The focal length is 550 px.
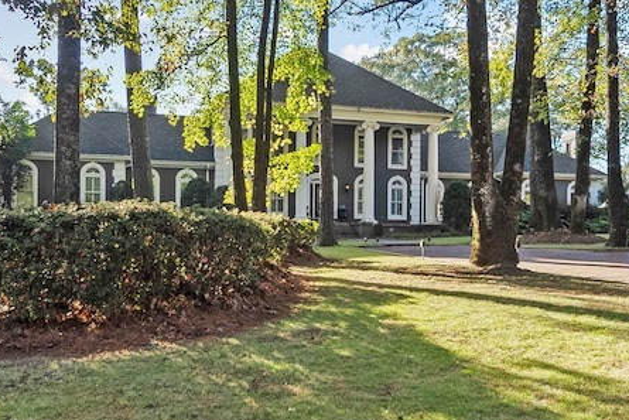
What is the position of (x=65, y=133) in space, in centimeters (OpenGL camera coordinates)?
(-360, 110, -797)

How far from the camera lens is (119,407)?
3317 millimetres

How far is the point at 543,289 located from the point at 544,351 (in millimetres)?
3500

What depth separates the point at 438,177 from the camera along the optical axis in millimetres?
33171

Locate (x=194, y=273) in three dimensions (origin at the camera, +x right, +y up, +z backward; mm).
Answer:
(-1328, -704, -6062)

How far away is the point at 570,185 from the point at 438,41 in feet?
74.7

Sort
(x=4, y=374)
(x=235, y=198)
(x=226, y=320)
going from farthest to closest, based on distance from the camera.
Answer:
(x=235, y=198) > (x=226, y=320) > (x=4, y=374)

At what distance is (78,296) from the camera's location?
201 inches

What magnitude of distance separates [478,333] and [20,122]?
23419 mm

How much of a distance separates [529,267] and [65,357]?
8996mm

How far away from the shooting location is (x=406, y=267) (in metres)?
11.0

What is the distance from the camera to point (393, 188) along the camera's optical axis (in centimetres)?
2995

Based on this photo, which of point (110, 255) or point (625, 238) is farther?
point (625, 238)

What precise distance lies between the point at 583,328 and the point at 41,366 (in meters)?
4.86

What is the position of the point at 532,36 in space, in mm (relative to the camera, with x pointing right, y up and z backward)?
(3658, 2918, -9576)

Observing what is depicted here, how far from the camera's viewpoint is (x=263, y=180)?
13257mm

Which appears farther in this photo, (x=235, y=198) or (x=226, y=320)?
(x=235, y=198)

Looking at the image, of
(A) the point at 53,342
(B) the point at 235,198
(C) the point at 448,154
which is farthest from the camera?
(C) the point at 448,154

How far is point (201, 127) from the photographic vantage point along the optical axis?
16427mm

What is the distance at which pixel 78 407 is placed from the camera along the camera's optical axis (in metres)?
3.31

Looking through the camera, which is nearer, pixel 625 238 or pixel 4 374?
pixel 4 374

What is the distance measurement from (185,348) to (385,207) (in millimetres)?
25358

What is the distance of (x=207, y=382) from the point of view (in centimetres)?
385
